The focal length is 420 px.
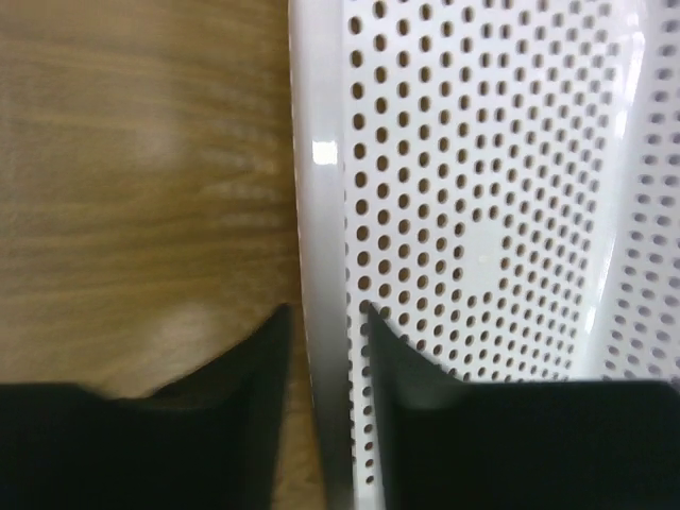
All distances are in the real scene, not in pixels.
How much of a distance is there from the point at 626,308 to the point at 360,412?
6.77 inches

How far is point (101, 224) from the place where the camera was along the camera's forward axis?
0.468ft

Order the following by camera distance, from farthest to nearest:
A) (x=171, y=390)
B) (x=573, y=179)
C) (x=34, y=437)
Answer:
1. (x=573, y=179)
2. (x=171, y=390)
3. (x=34, y=437)

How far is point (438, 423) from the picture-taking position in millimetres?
40

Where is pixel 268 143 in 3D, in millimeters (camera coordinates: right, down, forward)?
(-29, -44, 164)

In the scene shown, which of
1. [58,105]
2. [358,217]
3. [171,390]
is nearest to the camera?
[171,390]

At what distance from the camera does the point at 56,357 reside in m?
0.146

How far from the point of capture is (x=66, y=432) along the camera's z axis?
0.033 meters

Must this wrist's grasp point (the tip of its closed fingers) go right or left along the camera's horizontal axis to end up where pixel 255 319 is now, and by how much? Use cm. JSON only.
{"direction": "left", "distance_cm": 3.2}

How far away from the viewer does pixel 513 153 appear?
206mm

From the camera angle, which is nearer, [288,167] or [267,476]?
[267,476]

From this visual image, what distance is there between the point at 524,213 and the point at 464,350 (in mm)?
79

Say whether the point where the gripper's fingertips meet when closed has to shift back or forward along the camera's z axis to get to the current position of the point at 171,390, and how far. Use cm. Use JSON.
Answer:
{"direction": "back", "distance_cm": 7.3}

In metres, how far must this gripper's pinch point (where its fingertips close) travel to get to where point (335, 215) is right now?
0.042

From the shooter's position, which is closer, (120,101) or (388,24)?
(120,101)

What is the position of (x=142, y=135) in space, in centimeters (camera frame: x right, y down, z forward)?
(-6.8, -4.2, 14.2)

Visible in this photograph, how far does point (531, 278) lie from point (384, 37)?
0.151 metres

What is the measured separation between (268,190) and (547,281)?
16.8cm

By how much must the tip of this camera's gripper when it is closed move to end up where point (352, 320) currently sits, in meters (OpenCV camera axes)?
(0.010, 0.010, 0.046)

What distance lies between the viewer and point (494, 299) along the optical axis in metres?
0.225

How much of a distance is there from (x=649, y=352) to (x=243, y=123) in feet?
0.831

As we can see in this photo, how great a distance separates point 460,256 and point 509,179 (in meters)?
0.046

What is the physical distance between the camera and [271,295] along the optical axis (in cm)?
18.1

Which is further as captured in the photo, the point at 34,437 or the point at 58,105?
the point at 58,105

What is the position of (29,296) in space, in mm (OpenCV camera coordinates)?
(-104, 13, 138)

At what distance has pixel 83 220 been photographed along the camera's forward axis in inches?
5.50

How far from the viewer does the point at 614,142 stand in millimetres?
228
